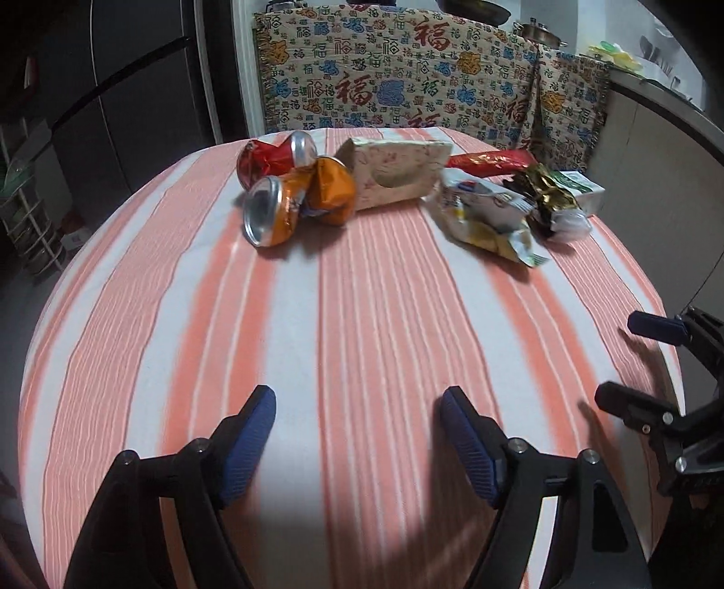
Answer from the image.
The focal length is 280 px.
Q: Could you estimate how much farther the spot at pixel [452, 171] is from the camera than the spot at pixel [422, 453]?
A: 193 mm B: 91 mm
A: B: 91 mm
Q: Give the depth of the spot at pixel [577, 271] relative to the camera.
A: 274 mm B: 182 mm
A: B: 182 mm
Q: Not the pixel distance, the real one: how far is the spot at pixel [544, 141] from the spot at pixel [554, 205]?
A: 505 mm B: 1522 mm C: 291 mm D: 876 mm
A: D: 876 mm
